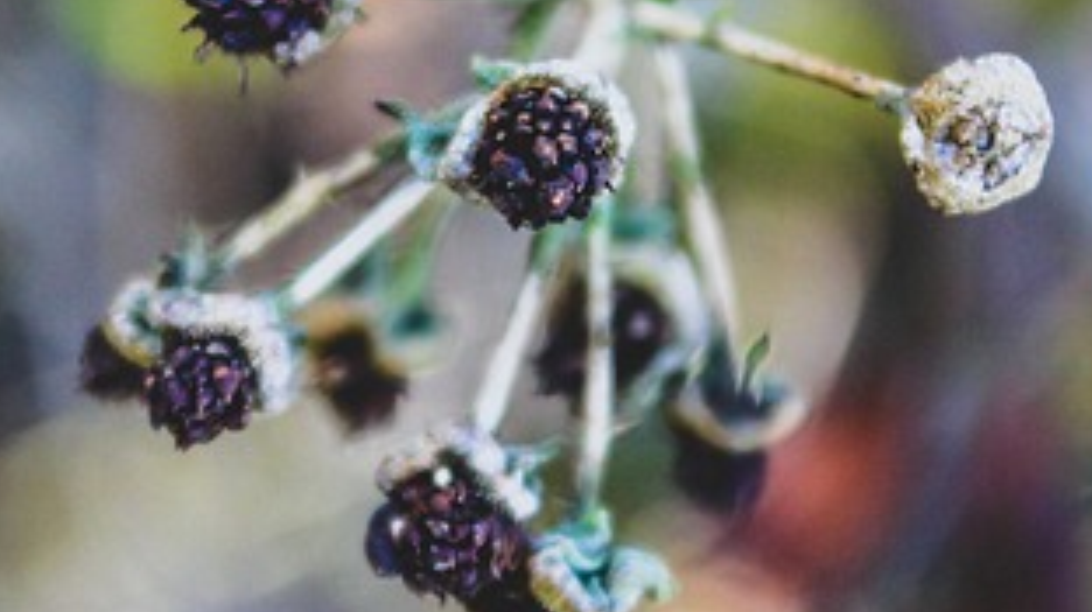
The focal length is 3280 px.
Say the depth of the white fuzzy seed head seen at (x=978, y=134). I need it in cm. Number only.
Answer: 15.8
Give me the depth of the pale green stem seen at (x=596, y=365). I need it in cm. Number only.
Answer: 16.7
